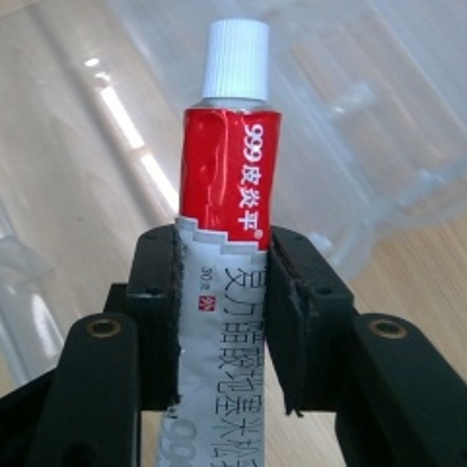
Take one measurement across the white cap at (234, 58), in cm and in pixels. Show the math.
Actual size ≈ 1.4 cm
Opposite edges: (206, 57), (266, 61)
Size in the image = sqrt((266 - 206)^2 + (61 - 57)^2) = 60 px
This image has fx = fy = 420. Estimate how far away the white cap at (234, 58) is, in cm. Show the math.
Distance = focal length * actual size / size in the image = 420 * 1.4 / 60 = 9.8 cm
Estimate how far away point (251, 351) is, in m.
0.101
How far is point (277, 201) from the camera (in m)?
0.320
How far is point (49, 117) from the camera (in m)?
0.332
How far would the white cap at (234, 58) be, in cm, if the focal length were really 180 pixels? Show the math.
Distance = focal length * actual size / size in the image = 180 * 1.4 / 60 = 4.2 cm
